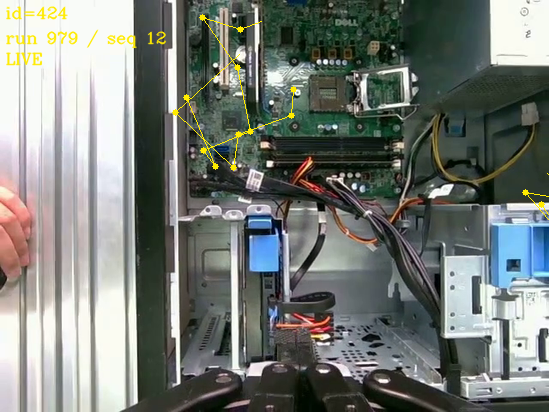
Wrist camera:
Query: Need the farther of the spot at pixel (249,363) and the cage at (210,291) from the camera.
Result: the cage at (210,291)
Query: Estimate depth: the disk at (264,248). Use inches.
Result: 9.7 inches
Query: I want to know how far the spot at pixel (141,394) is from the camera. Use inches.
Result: 8.8 inches
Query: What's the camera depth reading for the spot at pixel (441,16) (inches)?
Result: 12.7 inches
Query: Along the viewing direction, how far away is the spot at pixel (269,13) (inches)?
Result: 15.1 inches
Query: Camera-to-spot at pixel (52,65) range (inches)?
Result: 15.3 inches
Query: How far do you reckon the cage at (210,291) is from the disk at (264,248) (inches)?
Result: 7.0 inches
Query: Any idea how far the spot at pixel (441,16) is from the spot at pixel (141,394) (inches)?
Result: 16.1 inches
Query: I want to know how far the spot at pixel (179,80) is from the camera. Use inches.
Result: 13.8 inches
